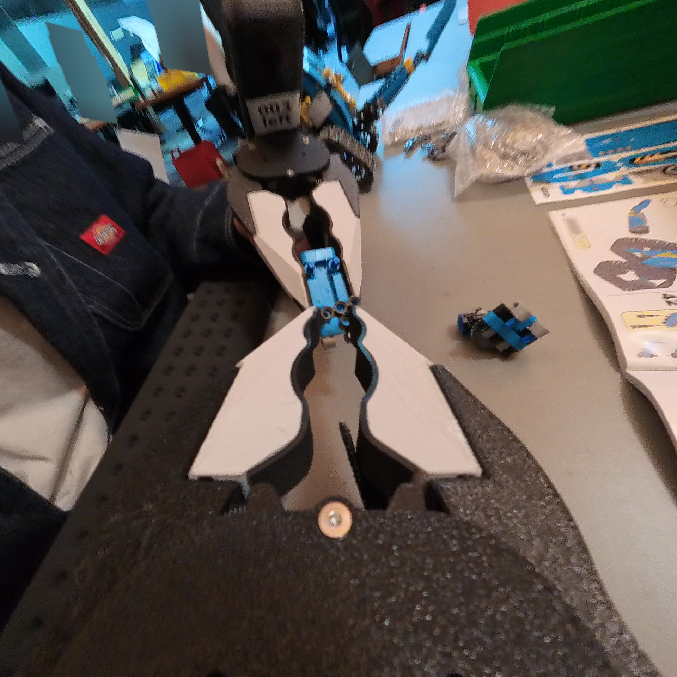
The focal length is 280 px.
[request] The point at (212, 122) or the point at (8, 371), which one's closer?
[reply] the point at (8, 371)
[request] From where this photo was taken, how far away is the point at (521, 55)? Measure in inches.
[reply] 12.7 in
[request] which of the point at (642, 304) and the point at (149, 110) does the camera see from farther away
[reply] the point at (149, 110)
[request] Which of the point at (228, 455) or the point at (647, 622) is the shorter distance from the camera?
[reply] the point at (228, 455)
[request] Measure the point at (521, 55) to the point at (149, 110), straight line. Measure in inches.
[reply] 179.7 in
[request] Q: distance between the point at (647, 622) and the point at (228, 455)? Measure in inches.
[reply] 7.6 in
